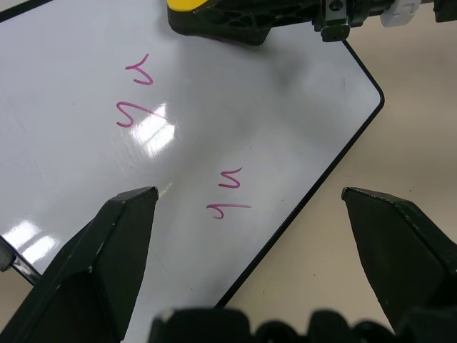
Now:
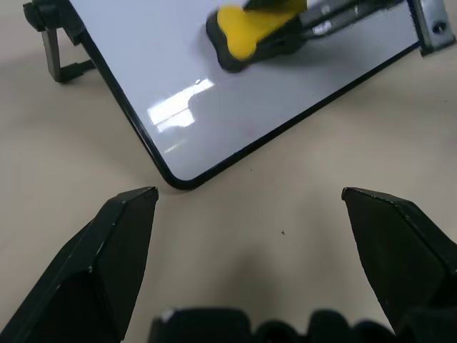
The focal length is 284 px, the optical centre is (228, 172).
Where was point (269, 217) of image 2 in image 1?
out of view
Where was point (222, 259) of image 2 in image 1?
out of view
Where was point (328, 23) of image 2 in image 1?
moved
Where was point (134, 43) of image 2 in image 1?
hidden
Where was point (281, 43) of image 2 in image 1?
moved
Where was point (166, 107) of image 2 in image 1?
hidden
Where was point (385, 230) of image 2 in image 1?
on the gripper
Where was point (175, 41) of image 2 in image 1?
hidden
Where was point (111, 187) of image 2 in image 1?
out of view
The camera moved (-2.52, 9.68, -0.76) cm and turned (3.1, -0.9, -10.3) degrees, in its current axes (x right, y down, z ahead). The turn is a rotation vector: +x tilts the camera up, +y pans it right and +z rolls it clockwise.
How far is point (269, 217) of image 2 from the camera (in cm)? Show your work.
Same point in image 1: out of view, so can't triangulate
Estimated depth ~ 13.9 cm
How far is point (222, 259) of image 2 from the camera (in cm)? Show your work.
Same point in image 1: out of view, so can't triangulate
Estimated depth ~ 12.6 cm
